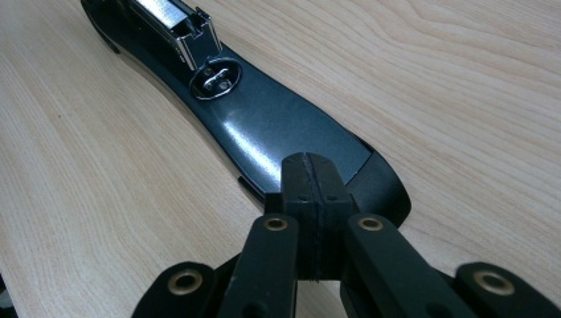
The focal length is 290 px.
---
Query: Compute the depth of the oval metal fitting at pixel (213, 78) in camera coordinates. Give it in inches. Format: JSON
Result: {"answer_in": 5.8}
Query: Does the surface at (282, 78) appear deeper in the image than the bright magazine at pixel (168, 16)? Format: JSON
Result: {"answer": true}
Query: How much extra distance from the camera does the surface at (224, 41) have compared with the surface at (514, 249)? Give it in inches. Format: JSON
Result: {"answer_in": 2.9}
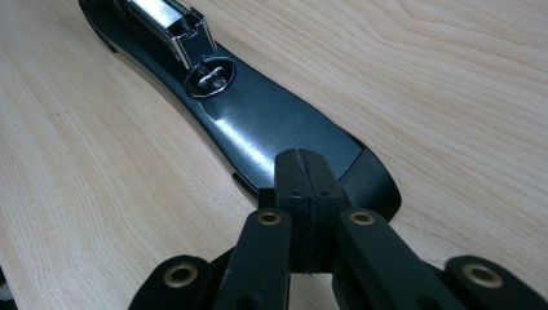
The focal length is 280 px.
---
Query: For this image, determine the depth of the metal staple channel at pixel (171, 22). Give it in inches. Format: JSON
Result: {"answer_in": 5.1}
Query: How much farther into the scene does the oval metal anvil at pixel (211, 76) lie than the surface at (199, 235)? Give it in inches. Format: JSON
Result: {"answer_in": 0.8}
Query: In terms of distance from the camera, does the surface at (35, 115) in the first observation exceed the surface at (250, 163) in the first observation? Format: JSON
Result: {"answer": true}
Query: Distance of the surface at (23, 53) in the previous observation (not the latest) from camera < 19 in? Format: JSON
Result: {"answer": true}
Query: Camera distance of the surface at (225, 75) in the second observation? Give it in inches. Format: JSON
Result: {"answer_in": 5.8}
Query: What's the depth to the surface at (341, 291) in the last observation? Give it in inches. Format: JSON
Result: {"answer_in": 2.6}
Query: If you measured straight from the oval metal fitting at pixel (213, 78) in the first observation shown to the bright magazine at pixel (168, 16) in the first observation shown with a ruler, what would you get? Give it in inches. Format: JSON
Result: {"answer_in": 1.3}
